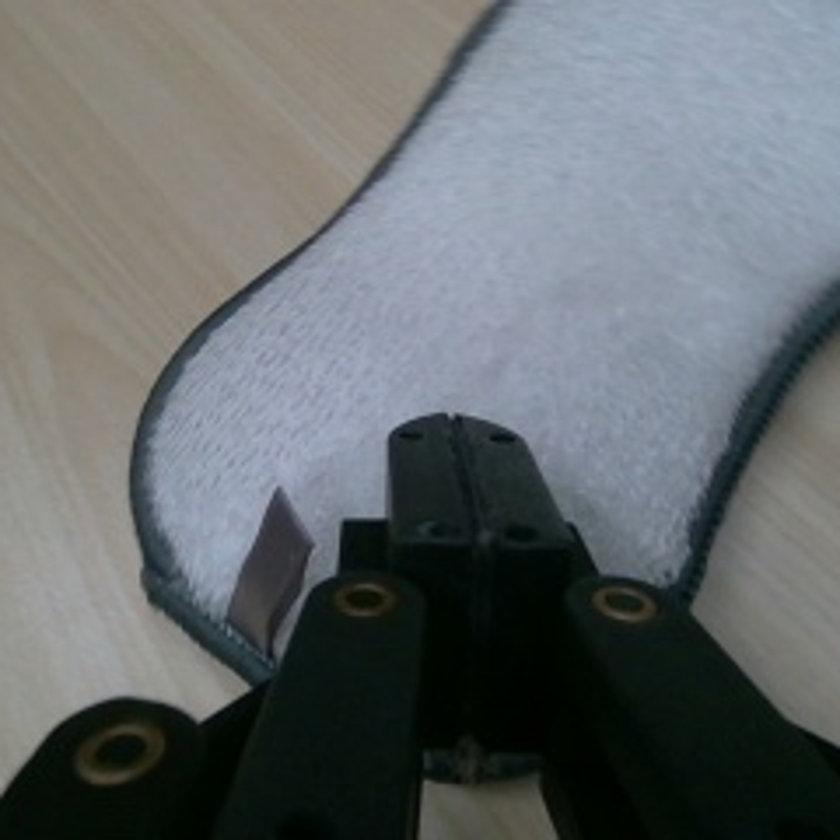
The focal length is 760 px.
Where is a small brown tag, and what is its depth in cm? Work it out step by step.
Pixel: (267, 586)
Endpoints: (245, 639), (296, 520)
Apparent size = sqrt((296 - 245)^2 + (639 - 520)^2) = 129 px
Actual size ≈ 1.9 cm
Distance = focal length * actual size / apparent size = 760 * 1.9 / 129 = 11.2 cm
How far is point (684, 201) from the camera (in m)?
0.151
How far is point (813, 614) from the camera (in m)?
0.117
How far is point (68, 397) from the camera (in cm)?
15.8
